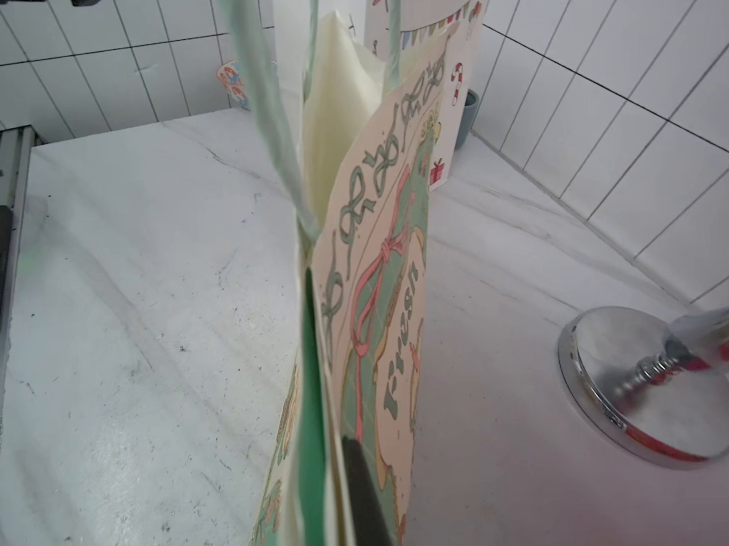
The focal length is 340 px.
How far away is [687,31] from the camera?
383 mm

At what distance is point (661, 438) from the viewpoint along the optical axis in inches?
12.26

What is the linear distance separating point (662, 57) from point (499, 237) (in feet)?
0.809

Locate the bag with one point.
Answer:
(385,303)

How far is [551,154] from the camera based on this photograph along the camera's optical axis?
0.549 meters

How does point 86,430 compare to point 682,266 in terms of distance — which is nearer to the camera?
point 86,430

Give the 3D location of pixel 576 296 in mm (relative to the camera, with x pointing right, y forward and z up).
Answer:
(251, 426, -26)

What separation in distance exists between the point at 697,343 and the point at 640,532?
0.146 metres

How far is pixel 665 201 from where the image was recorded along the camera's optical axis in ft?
1.459

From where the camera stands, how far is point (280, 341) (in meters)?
0.343

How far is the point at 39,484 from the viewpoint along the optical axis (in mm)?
246

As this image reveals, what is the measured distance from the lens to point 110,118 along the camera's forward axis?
1.845 feet

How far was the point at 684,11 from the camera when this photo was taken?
0.380 metres

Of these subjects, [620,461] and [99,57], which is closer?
[620,461]

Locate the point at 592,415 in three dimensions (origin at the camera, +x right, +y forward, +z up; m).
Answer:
(0.209, 0.332, -0.123)

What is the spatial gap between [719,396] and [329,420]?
1.443 feet

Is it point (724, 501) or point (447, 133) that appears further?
point (447, 133)

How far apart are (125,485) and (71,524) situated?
39mm
